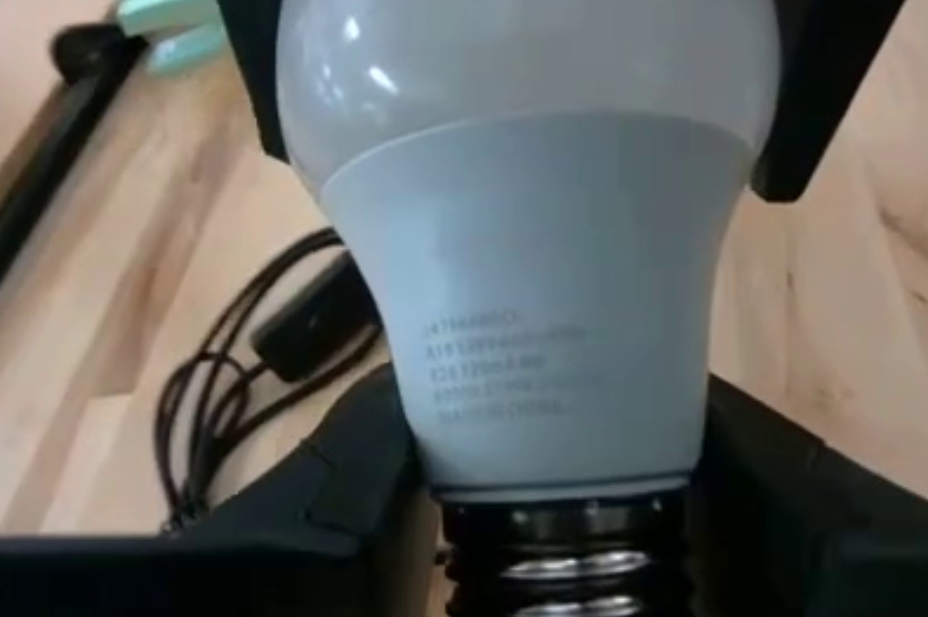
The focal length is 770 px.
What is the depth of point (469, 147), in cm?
7.2
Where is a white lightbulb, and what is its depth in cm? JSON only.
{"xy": [528, 50], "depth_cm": 6.9}
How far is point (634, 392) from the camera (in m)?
0.073
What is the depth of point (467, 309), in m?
0.075
